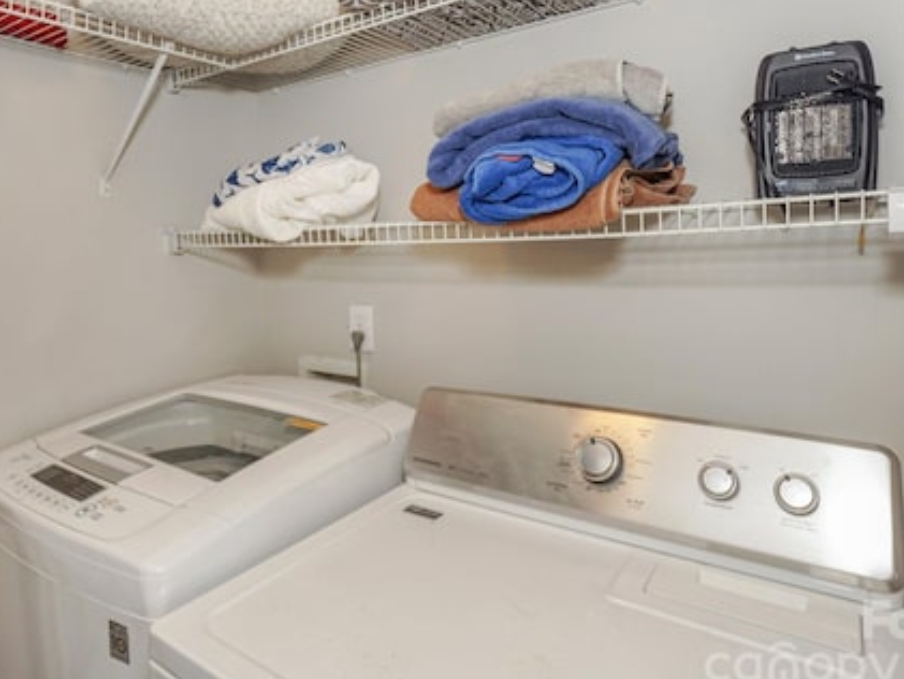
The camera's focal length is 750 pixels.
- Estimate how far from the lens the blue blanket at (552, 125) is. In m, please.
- ~1.080 meters
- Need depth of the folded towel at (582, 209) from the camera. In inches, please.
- ~41.2 inches
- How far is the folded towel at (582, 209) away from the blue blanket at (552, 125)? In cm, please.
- ~13.2 centimeters
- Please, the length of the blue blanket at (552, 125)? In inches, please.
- ~13.7 inches
